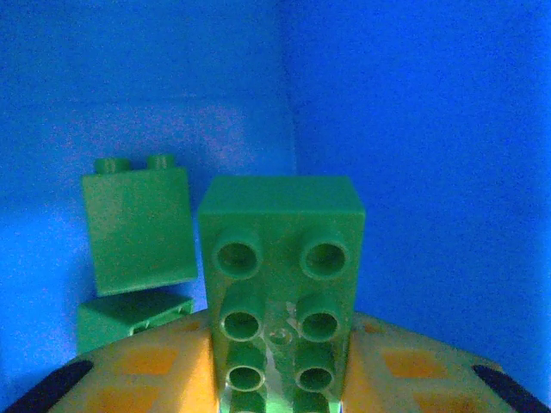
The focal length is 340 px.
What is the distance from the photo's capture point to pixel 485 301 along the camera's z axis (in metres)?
0.069

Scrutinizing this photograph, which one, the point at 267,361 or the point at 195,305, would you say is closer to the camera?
the point at 267,361

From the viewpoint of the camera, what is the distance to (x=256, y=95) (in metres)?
0.147

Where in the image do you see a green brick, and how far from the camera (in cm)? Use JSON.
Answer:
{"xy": [280, 259], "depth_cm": 6.5}

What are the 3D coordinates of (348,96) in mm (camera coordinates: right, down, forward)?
(24, -36, 110)

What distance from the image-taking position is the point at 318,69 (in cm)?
12.6

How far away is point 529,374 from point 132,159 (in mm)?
137

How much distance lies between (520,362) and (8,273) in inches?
6.28

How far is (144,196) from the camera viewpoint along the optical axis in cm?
10.6

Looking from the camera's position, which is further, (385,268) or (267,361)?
(385,268)

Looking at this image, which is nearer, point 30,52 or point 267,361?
point 267,361

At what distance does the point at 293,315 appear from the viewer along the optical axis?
0.231 feet

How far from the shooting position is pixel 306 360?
0.072 meters

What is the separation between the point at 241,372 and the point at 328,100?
0.308 feet

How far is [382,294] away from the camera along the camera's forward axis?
0.344ft

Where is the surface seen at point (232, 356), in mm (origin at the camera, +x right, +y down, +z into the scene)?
(-9, 32, 72)

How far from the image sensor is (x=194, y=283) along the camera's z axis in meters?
0.145

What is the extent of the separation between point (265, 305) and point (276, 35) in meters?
0.123
